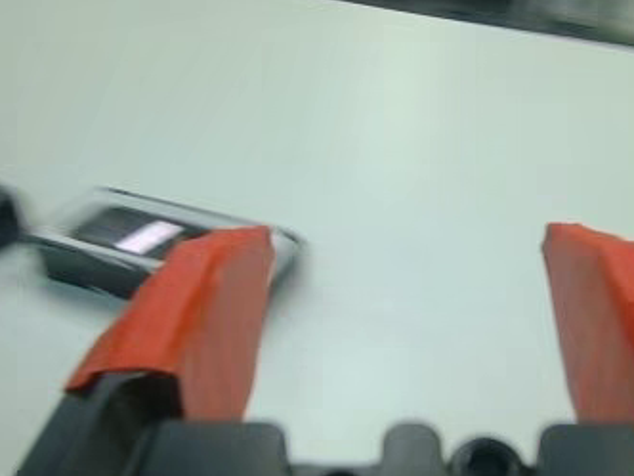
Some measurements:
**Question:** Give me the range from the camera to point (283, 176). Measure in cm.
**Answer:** 34.6

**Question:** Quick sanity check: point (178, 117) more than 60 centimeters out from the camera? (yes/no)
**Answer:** no

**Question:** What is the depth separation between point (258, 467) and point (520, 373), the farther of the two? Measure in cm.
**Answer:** 15.5

